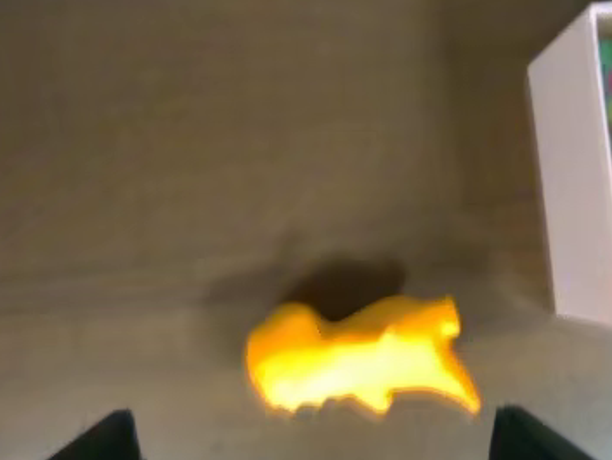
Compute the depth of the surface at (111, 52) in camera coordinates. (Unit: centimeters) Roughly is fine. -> 43 cm.
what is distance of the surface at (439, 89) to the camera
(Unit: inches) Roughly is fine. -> 16 in.
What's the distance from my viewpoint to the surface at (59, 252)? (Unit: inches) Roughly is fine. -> 17 in.
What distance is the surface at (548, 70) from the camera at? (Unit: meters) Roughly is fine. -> 0.38 m.
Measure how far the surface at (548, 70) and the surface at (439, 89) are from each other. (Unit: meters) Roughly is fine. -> 0.08 m.
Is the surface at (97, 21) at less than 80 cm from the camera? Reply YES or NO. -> YES.
